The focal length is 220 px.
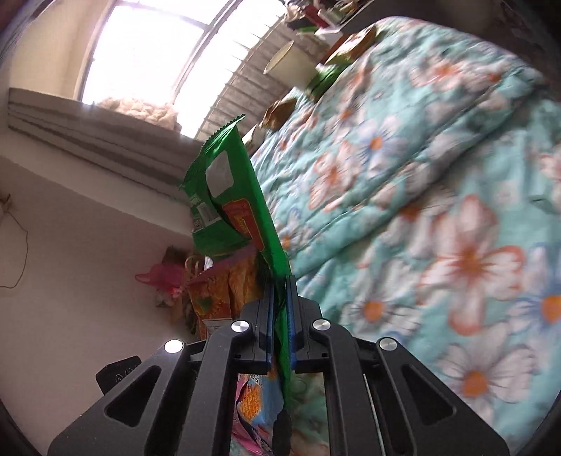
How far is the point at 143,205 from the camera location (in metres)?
1.206

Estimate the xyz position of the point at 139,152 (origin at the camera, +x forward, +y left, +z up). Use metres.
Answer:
(1.171, 0.942, 0.537)

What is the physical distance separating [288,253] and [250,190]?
0.430ft

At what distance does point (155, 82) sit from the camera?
1.614 metres

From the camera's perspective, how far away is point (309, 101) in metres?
0.301

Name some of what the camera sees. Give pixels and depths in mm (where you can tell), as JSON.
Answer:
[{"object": "grey curtain", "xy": [95, 137]}, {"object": "large window", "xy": [147, 53]}, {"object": "railing", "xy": [242, 88], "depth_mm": 1861}]

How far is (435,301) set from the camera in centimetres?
9.9

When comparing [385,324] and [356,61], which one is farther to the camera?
[356,61]

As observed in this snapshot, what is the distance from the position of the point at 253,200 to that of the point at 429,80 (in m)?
0.184

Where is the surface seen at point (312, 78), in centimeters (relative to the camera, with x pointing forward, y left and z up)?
(29.5, -5.8, 25.9)

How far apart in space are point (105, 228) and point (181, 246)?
1.878 ft

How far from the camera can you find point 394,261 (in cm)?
13.5

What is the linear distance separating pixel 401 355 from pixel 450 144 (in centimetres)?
13.7

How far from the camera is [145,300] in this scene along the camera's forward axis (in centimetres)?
142.5

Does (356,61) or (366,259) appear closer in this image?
(366,259)

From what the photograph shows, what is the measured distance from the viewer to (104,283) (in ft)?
4.076

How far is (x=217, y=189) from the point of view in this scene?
11.5 cm

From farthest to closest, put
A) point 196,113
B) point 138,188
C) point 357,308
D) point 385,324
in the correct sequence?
point 196,113 > point 138,188 > point 357,308 > point 385,324
